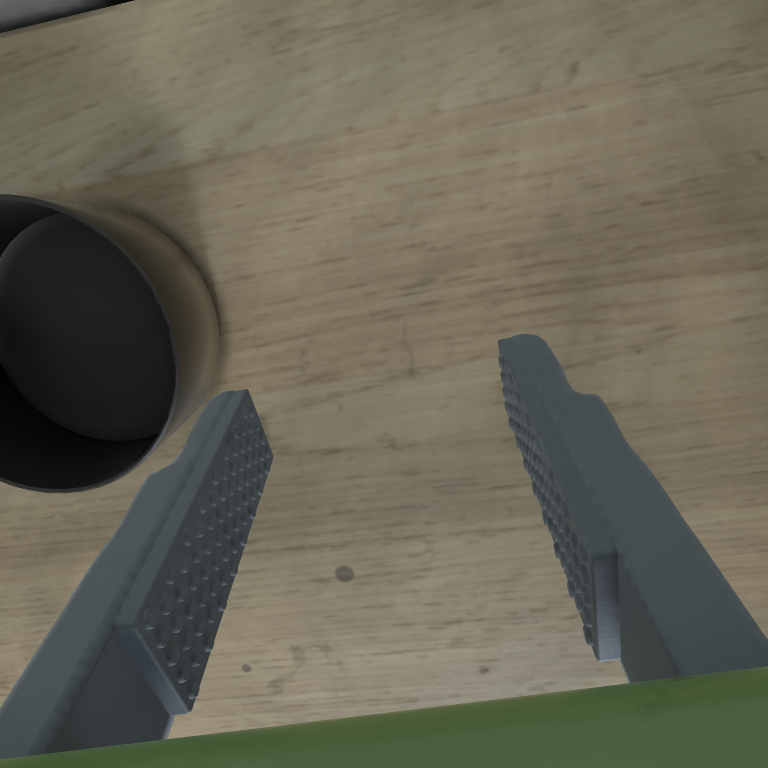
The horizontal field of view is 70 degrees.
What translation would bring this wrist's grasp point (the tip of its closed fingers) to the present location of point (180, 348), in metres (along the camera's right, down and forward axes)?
(-0.078, -0.015, 0.068)

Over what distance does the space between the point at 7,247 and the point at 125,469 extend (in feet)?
0.405

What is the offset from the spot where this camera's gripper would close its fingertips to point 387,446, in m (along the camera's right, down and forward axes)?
(0.003, 0.030, 0.129)

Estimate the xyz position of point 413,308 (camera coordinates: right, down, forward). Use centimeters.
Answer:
(1.4, -3.5, 25.5)

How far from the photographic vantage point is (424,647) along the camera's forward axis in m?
0.307

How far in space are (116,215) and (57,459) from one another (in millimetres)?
115

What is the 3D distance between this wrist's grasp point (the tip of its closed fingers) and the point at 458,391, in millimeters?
125

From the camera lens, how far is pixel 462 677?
311 millimetres

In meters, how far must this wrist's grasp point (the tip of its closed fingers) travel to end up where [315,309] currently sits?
0.122

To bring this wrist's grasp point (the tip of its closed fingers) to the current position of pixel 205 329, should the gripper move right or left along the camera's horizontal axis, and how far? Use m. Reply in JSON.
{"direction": "left", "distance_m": 0.078}

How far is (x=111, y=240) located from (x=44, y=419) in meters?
0.124

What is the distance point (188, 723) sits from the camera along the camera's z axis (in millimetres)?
333

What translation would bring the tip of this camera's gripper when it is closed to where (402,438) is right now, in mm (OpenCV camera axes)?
(10, 26, 127)

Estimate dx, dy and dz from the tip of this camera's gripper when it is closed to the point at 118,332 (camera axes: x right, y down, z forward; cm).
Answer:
(-12.8, -2.6, 12.0)

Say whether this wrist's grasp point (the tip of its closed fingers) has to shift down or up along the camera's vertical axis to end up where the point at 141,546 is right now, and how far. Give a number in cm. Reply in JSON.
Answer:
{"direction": "down", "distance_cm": 2.6}

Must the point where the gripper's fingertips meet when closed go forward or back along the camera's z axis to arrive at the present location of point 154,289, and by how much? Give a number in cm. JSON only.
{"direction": "forward", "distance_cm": 5.8}

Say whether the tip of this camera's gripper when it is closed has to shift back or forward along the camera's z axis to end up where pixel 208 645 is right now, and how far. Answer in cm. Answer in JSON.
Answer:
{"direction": "back", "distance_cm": 5.2}

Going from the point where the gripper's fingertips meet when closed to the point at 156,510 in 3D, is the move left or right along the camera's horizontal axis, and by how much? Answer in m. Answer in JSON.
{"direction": "left", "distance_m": 0.040}

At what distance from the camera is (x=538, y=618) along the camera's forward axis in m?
0.297

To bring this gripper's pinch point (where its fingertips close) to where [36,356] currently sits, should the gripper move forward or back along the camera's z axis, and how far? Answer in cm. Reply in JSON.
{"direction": "forward", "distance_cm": 12.6}
